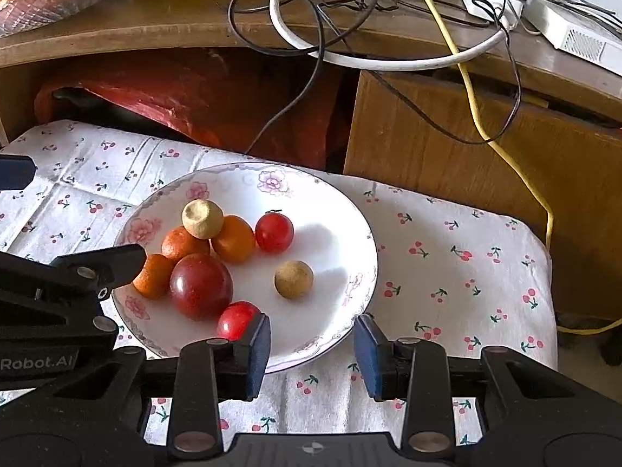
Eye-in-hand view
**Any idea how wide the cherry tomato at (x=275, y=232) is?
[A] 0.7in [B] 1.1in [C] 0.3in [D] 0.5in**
B

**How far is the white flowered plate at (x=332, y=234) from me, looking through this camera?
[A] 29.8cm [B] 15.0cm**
A

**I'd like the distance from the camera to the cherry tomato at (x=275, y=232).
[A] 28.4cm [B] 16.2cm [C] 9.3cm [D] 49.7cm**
A

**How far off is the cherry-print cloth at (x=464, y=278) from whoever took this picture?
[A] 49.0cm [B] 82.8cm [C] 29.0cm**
C

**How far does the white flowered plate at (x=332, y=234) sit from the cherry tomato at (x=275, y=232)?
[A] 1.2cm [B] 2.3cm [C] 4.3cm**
C

